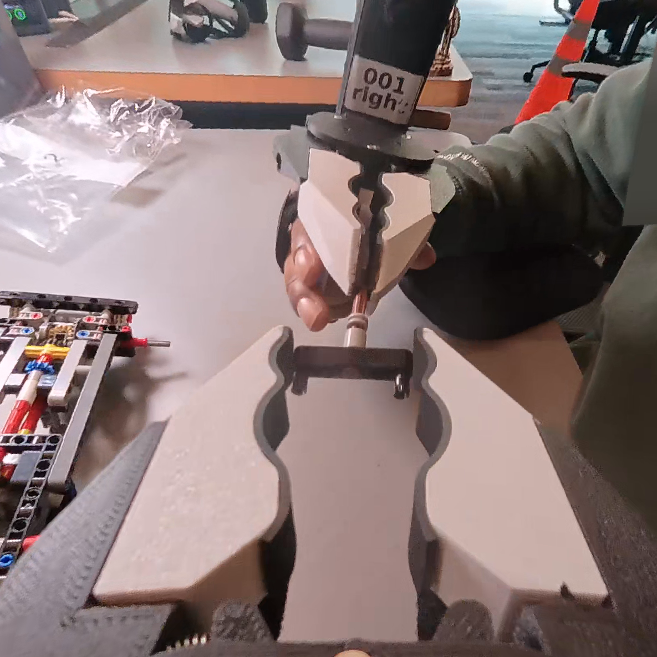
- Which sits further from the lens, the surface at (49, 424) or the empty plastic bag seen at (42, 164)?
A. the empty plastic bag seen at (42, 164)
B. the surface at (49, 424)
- A.
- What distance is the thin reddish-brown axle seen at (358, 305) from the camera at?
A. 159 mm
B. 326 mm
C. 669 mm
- A.
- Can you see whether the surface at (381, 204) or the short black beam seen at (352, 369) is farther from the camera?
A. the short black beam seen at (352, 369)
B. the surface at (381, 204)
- B.
